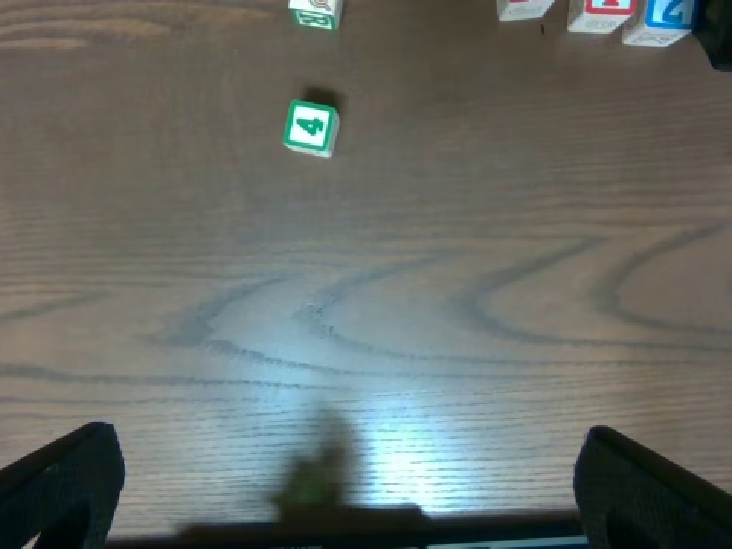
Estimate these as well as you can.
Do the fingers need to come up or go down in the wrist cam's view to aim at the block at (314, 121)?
up

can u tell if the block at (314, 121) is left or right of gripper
left

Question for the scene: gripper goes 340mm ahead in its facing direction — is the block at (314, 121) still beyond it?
no

